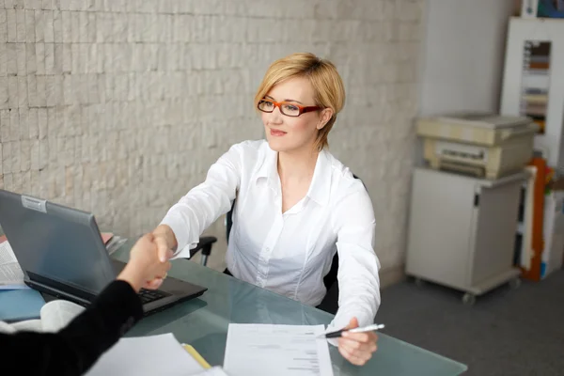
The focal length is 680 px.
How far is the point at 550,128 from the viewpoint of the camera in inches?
171

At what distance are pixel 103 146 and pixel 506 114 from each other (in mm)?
2839

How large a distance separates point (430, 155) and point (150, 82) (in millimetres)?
1956

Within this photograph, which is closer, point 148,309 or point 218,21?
point 148,309

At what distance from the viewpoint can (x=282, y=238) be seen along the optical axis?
2129 mm

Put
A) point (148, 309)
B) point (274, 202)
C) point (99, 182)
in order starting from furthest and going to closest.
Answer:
1. point (99, 182)
2. point (274, 202)
3. point (148, 309)

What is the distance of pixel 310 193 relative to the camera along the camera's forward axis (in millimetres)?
2080

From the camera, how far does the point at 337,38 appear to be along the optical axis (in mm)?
3512

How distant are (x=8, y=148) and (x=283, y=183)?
1004 millimetres

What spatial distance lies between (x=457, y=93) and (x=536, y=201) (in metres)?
0.84

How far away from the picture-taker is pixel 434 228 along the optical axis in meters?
4.05

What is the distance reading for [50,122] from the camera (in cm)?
249

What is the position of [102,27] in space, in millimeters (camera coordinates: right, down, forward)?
(-677, -606, 2570)

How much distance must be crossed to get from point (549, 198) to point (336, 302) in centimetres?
262

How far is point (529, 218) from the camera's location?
4.29 metres

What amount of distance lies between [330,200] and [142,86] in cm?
108

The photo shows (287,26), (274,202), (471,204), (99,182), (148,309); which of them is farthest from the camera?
(471,204)

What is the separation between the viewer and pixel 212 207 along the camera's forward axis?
206cm

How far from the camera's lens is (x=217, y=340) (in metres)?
1.57

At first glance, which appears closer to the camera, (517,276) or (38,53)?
(38,53)

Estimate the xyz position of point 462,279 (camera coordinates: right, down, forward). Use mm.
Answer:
(1044, 532, 3941)

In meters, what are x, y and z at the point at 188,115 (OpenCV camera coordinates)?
(-0.41, -0.32, 2.95)
